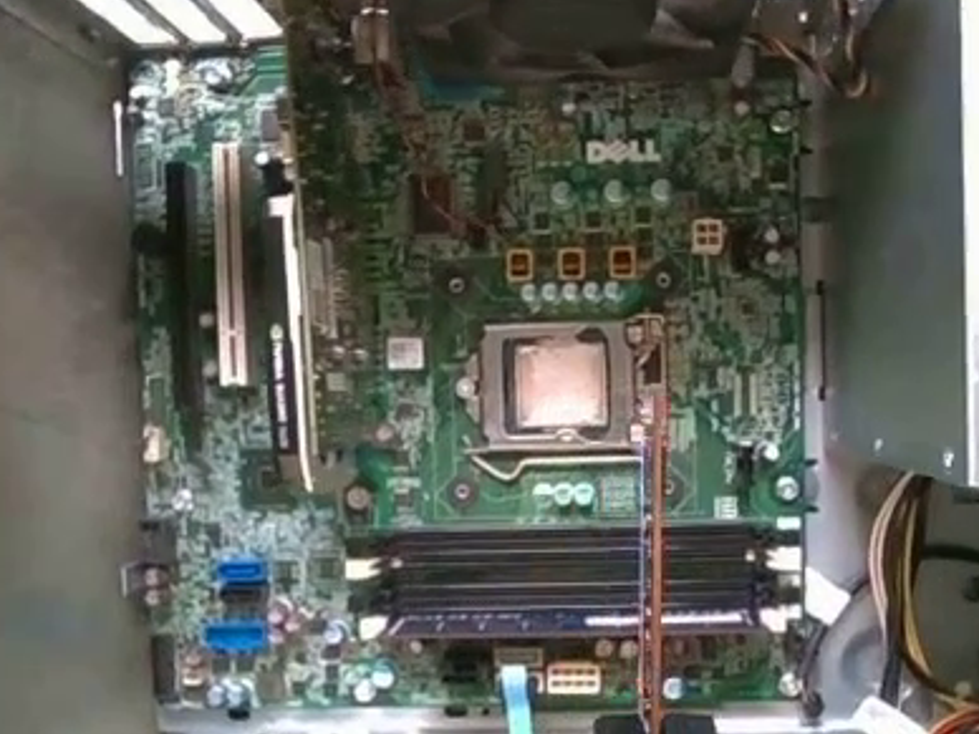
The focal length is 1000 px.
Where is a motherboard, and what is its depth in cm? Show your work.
Location: (415, 291)
Endpoints: (145, 375), (801, 375)
Apparent span = 801 - 145 = 656 px
Real span ~ 24.1 cm
Depth = focal length * real span / apparent span = 1000 * 24.1 / 656 = 36.7 cm
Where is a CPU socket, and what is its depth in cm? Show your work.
Location: (556, 379)
Endpoints: (480, 387), (632, 387)
Apparent span = 632 - 480 = 152 px
Real span ~ 5.4 cm
Depth = focal length * real span / apparent span = 1000 * 5.4 / 152 = 35.5 cm
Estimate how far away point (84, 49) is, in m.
0.342
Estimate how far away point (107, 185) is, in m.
0.355
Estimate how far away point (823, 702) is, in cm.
36.6
